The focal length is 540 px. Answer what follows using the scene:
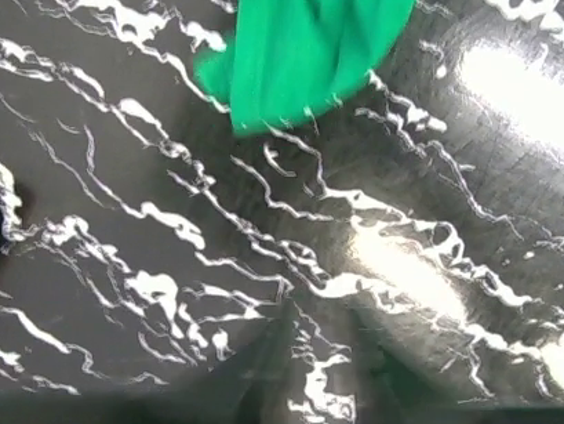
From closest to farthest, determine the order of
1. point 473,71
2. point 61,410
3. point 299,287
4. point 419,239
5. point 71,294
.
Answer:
point 61,410 → point 473,71 → point 419,239 → point 299,287 → point 71,294

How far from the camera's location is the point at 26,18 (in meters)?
0.401

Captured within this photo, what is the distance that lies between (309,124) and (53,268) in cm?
23.1

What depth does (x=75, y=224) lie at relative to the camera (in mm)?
419

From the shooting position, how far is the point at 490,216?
34.6 cm

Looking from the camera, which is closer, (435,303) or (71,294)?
(435,303)

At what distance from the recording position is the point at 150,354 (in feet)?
1.386

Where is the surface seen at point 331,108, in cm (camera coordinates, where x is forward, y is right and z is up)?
(36.0, 3.4, 6.8)

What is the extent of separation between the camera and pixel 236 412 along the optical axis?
76mm

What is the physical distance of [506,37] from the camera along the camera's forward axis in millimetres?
327

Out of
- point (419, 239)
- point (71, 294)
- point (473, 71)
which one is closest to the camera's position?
point (473, 71)

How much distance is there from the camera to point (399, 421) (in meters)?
0.075

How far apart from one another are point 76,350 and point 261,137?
22.9cm

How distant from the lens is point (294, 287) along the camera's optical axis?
38.6cm

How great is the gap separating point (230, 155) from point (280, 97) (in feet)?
0.179

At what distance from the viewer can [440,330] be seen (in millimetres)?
366

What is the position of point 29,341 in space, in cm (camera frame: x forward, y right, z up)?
(44.7, -20.4, -10.6)

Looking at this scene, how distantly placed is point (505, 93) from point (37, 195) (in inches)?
13.52

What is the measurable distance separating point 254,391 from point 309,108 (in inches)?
11.33

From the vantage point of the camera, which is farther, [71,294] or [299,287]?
[71,294]

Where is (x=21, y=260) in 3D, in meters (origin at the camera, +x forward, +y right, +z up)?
(0.436, -0.203, -0.038)

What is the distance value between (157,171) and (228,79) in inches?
3.32

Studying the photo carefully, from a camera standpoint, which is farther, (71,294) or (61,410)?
(71,294)
